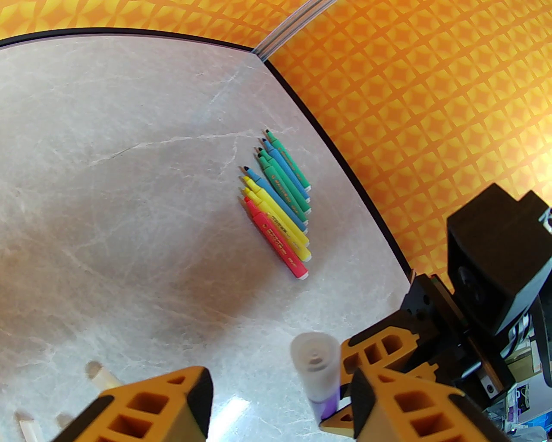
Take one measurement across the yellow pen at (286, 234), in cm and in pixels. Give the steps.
Physical size ~ 12.2 cm
Opposite edges: (246, 187), (309, 260)
Apparent size = sqrt((309 - 246)**2 + (260 - 187)**2) = 96 px
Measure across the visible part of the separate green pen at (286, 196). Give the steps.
Physical size ~ 11.7 cm
Opposite edges: (259, 156), (305, 224)
Apparent size = sqrt((305 - 259)**2 + (224 - 156)**2) = 82 px
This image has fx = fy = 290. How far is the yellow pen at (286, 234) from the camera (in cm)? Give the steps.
Depth = focal length * physical size / apparent size = 290 * 12.2 / 96 = 36.9 cm
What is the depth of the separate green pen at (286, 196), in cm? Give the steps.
Depth = focal length * physical size / apparent size = 290 * 11.7 / 82 = 41.4 cm
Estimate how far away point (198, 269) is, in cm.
26.6
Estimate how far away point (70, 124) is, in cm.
21.8
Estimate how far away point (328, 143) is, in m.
0.682
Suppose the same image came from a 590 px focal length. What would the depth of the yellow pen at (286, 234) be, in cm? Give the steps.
Depth = focal length * physical size / apparent size = 590 * 12.2 / 96 = 75.0 cm
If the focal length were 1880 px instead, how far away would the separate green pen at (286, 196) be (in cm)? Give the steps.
Depth = focal length * physical size / apparent size = 1880 * 11.7 / 82 = 268.2 cm
